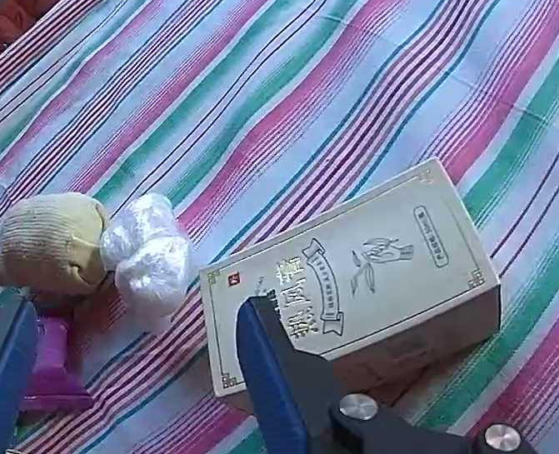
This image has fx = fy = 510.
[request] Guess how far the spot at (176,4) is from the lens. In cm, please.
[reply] roughly 36.3 cm
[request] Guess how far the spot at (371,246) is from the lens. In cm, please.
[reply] roughly 16.6 cm
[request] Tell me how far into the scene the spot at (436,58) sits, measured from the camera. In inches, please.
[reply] roughly 9.9 in
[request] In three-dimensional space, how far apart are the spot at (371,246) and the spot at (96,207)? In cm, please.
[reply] roughly 16.7 cm
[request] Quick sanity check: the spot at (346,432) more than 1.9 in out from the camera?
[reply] yes
